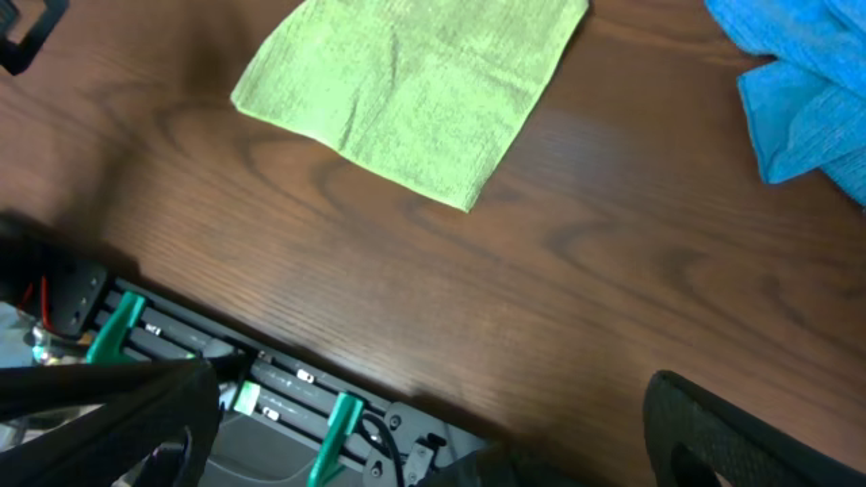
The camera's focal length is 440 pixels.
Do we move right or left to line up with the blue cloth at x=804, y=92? Confirmed: right.
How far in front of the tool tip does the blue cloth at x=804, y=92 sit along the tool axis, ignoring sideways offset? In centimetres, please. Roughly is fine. About 31 centimetres along the axis.
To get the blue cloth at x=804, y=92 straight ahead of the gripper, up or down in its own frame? Move up.
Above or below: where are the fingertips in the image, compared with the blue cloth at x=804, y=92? In the image, the fingertips are below the blue cloth at x=804, y=92.
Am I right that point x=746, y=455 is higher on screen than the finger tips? No.
